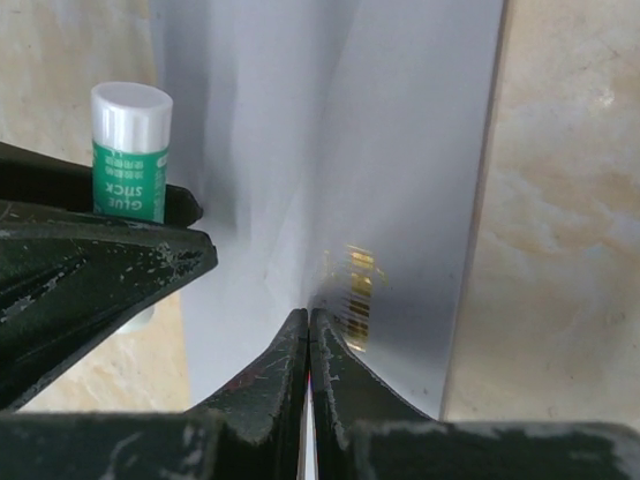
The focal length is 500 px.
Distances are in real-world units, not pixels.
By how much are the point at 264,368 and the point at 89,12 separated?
15.0 centimetres

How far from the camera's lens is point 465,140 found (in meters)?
0.11

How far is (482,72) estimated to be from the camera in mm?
103

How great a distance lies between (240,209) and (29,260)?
0.200 ft

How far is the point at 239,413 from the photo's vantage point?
2.93 inches

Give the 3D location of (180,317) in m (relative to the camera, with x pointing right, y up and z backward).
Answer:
(-0.057, -0.032, -0.202)

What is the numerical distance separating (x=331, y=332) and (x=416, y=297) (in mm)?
26

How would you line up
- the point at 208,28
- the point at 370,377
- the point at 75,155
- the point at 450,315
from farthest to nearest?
the point at 75,155 → the point at 208,28 → the point at 450,315 → the point at 370,377

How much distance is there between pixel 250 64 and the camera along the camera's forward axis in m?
0.14

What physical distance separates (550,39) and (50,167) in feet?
0.43

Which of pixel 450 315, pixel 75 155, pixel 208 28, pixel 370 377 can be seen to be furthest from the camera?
pixel 75 155

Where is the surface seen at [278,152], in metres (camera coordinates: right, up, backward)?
(-0.012, 0.025, -0.143)

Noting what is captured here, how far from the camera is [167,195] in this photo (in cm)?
16.0

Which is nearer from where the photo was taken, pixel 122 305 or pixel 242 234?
pixel 122 305

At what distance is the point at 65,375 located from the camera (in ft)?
0.99

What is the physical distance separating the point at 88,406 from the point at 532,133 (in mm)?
294

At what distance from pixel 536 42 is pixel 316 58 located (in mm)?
53

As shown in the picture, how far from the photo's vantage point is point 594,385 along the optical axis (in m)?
0.11

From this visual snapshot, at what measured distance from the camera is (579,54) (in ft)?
0.30

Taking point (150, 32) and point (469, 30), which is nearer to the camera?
point (469, 30)

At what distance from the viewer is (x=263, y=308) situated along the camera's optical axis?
6.59 inches

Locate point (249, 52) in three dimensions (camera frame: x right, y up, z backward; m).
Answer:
(-0.019, 0.052, -0.139)

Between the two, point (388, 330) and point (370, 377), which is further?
point (388, 330)
